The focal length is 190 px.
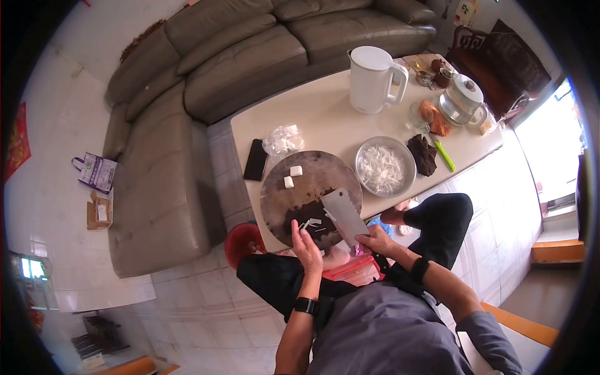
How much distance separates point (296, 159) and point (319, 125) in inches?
6.97

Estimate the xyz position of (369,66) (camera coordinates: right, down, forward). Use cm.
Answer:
(20.7, -38.1, 43.6)

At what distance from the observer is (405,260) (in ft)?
1.268

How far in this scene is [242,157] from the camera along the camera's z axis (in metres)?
0.703

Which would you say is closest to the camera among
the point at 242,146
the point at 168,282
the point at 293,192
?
the point at 293,192

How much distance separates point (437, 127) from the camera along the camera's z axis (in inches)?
21.56

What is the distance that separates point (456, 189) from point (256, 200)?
1.208m

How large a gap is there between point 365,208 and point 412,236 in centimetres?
62.9

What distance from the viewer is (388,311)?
0.952ft

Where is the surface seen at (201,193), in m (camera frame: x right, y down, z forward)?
(-0.560, -0.024, 1.013)

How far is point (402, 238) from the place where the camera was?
3.159 feet

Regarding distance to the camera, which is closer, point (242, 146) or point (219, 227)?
point (242, 146)

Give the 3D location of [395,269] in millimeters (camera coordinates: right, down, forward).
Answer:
(263, 196, 451)

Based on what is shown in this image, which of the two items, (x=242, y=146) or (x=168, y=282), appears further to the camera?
(x=168, y=282)

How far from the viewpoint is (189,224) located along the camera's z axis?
786 millimetres

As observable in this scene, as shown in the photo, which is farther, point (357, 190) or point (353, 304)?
point (357, 190)

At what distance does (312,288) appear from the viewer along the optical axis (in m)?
0.428

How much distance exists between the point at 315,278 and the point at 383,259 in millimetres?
192

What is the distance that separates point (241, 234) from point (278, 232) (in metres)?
0.432

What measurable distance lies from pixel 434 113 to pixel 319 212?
579 mm

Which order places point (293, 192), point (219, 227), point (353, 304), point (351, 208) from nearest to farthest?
point (353, 304) < point (351, 208) < point (293, 192) < point (219, 227)

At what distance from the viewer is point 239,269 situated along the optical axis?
2.003 feet

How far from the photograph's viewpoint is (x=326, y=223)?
1.828 feet
